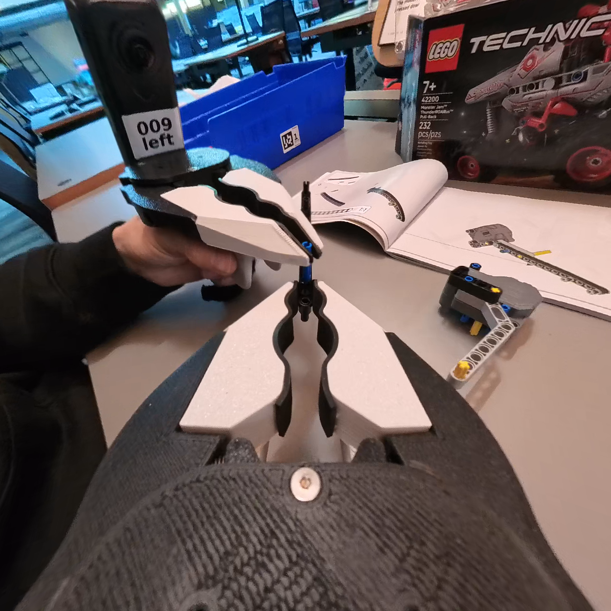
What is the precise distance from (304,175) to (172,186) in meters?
0.29

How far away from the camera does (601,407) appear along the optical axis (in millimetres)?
137

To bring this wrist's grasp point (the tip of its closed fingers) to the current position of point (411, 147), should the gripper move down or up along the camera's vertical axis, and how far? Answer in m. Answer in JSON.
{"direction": "up", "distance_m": 0.181}

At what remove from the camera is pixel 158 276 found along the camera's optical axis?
0.22 m

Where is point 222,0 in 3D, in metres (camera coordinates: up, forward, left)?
(5.110, 4.294, 1.389)

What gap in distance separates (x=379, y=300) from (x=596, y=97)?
9.02 inches

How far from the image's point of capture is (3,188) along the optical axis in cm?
83.5

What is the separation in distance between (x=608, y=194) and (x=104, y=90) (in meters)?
0.41

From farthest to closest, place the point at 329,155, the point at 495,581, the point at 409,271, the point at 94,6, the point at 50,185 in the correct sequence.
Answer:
the point at 50,185
the point at 329,155
the point at 409,271
the point at 94,6
the point at 495,581

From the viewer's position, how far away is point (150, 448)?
59 millimetres

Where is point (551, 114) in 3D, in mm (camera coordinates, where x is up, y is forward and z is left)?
(165, 222, -213)

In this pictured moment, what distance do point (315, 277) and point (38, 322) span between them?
0.24 metres

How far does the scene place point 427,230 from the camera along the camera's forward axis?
25.4cm

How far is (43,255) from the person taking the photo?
0.22 m

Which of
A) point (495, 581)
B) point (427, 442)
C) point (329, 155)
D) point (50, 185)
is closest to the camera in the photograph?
point (495, 581)

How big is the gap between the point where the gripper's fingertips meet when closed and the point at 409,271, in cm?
12.2

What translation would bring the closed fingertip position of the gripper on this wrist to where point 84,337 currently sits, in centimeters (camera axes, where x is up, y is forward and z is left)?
(-4.5, 8.9, 20.8)

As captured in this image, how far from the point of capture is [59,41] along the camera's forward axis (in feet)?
13.75

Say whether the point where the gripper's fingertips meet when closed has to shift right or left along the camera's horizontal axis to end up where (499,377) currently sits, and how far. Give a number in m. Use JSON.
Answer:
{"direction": "right", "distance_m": 0.120}

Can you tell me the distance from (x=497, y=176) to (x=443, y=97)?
100 millimetres

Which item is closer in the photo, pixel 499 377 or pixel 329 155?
pixel 499 377

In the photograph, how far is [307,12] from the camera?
392.8 cm

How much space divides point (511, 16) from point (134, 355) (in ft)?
1.40

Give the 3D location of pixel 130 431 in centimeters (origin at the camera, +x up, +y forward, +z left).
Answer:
(-3.1, 6.2, 4.2)

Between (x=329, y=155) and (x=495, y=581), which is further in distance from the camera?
(x=329, y=155)

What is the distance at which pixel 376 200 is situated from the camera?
260 mm

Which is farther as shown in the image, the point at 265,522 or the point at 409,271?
the point at 409,271
